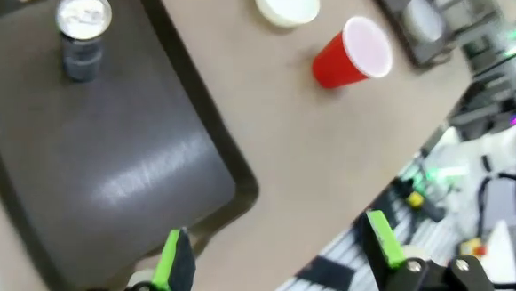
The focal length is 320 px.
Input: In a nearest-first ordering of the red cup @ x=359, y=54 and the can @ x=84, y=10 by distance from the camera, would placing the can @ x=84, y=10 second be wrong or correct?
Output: wrong
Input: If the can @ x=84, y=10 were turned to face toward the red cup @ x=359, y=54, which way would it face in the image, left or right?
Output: right
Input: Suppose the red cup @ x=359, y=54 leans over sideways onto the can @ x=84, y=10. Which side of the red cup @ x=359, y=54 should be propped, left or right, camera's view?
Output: left
